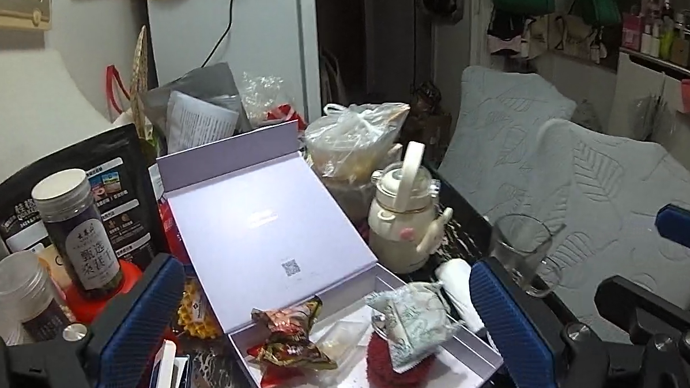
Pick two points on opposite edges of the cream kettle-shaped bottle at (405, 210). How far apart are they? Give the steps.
Actual span ≈ 10.7 cm
Opposite edges: (368, 226), (438, 196)
Span in the image = √((438 - 368)² + (226 - 196)²) = 76 px
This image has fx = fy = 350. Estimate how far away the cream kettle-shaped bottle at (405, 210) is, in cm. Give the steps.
Distance = focal length × actual span / span in the image = 350 × 10.7 / 76 = 49.3 cm
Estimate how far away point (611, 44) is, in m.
1.825
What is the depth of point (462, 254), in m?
0.542
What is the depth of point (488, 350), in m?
0.316
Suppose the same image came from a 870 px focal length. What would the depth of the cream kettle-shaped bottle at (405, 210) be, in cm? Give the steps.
Distance = focal length × actual span / span in the image = 870 × 10.7 / 76 = 122.5 cm
